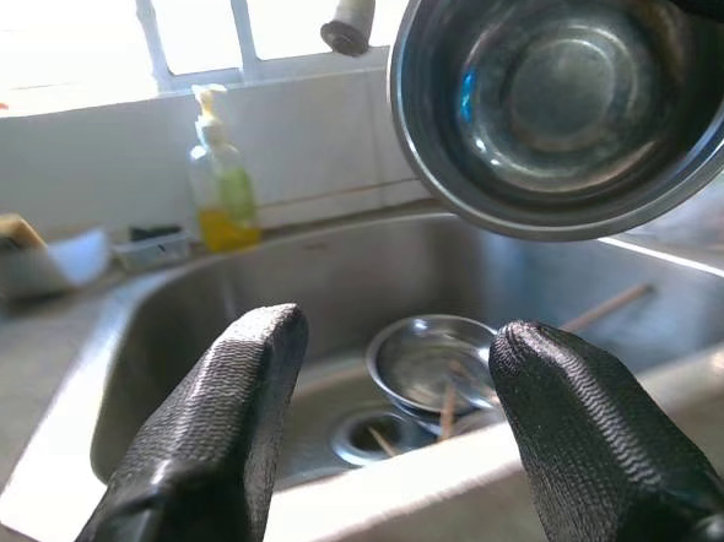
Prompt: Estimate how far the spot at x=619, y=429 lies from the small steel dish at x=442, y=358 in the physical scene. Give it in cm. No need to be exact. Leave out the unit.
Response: 55

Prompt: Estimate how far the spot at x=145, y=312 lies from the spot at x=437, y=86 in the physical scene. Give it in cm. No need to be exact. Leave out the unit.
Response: 37

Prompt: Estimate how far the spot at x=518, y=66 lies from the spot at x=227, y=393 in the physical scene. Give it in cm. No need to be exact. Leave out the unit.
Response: 21

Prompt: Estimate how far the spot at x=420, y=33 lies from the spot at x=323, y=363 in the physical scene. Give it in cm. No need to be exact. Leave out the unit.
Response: 52

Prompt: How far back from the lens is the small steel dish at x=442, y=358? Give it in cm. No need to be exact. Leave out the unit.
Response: 60

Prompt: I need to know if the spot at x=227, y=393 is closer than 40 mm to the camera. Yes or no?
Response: No.

